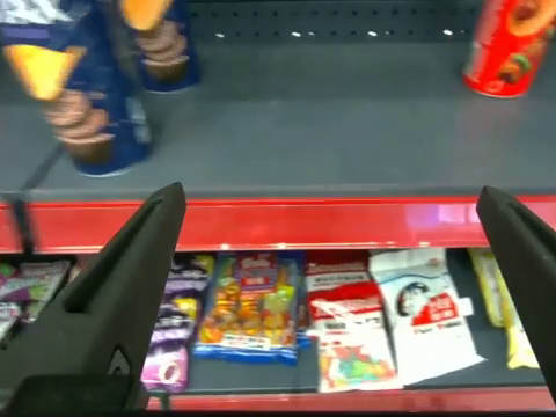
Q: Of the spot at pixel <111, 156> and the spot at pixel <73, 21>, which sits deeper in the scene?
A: The spot at pixel <111, 156>
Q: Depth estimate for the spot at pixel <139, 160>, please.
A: 32.1 cm
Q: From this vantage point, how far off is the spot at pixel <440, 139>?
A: 32.8 cm
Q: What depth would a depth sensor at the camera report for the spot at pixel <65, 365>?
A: 6.7 cm
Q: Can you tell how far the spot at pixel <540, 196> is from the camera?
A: 27.3 cm
